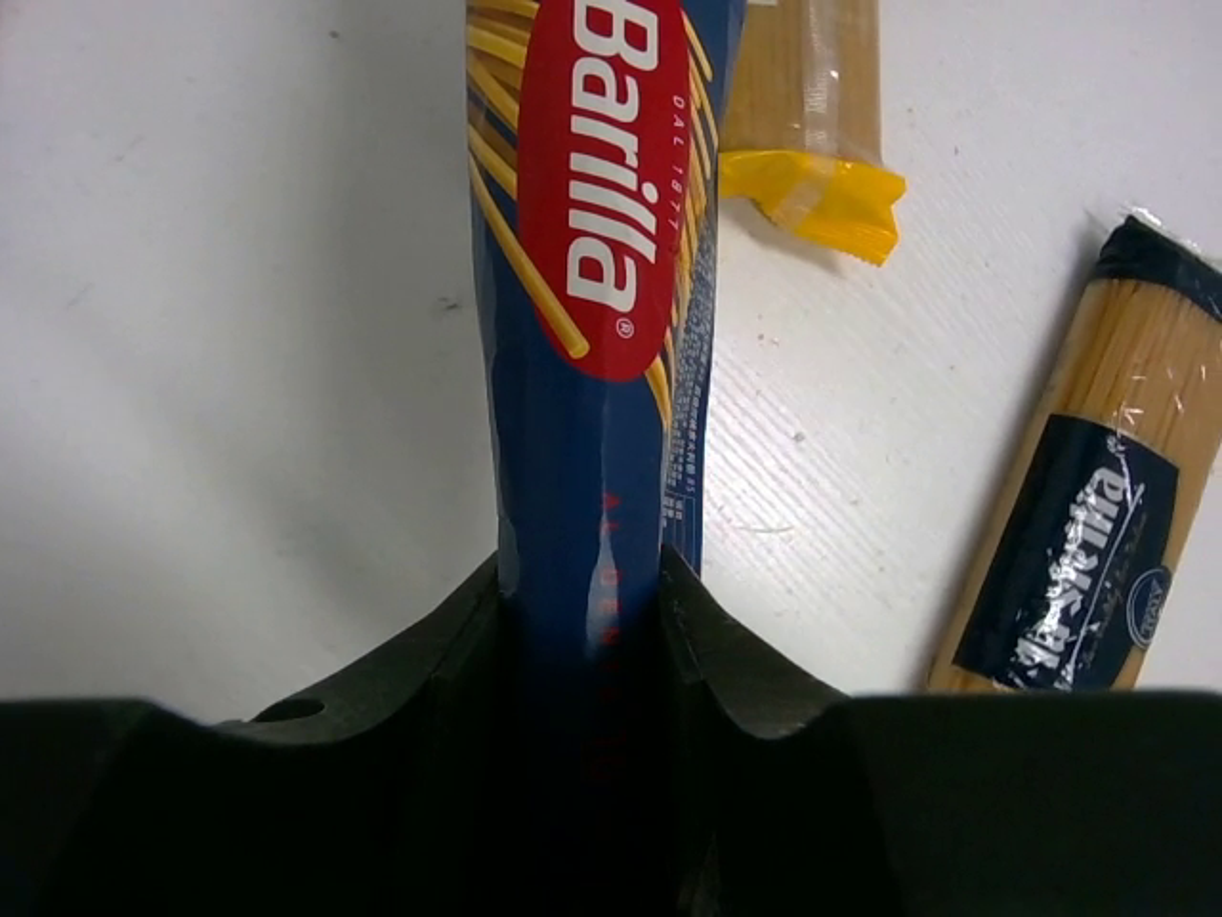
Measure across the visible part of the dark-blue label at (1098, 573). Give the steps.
Real size ≈ 6.6 cm
Opposite edges: (1004, 536), (1164, 599)
Size in pixels = sqrt((1164 - 1004)^2 + (599 - 536)^2) = 172 px
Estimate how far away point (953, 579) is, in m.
0.285
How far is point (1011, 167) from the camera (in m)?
0.296
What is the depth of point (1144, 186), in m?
0.316
